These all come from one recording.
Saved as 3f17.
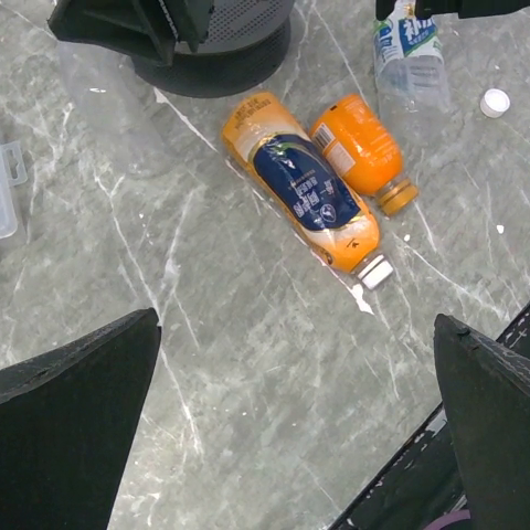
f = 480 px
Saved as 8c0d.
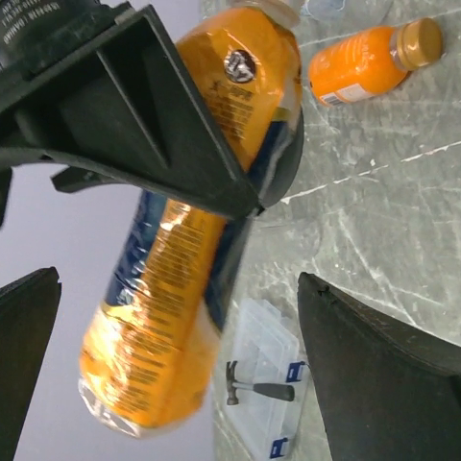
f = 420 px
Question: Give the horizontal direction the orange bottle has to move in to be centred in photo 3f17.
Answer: Left

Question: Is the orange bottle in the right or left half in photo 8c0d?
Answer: Right

